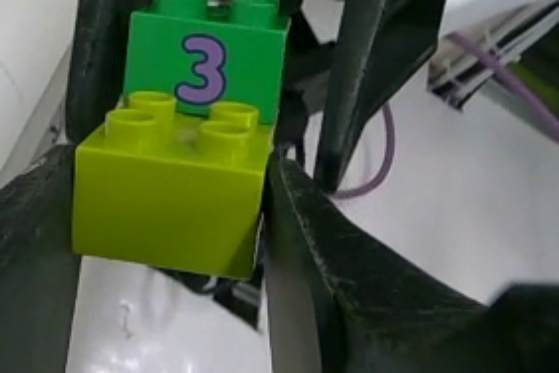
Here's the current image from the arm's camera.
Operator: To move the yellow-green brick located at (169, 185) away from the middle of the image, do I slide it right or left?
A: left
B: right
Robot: A
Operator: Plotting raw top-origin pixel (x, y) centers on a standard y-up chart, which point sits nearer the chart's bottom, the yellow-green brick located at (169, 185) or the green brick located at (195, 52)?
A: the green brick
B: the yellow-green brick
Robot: A
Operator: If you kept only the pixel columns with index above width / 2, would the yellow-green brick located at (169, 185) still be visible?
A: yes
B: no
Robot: B
